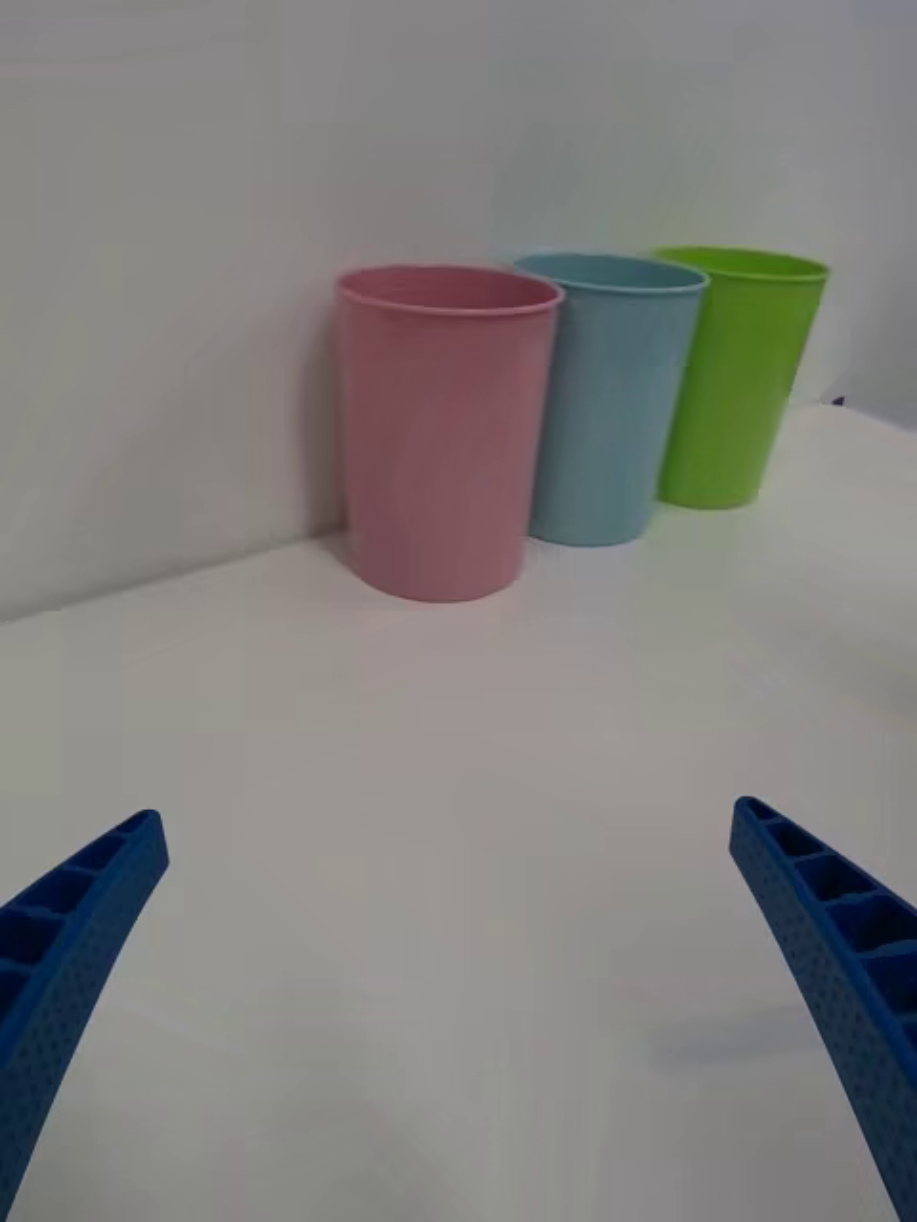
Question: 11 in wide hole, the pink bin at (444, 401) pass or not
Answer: yes

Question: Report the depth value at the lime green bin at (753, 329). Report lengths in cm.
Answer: The lime green bin at (753, 329) sits about 65.6 cm away.

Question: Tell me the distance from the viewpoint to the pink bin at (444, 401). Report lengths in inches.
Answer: That's 19.7 in.

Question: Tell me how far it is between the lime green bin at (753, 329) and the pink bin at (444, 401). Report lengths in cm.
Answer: It's about 32.9 cm.

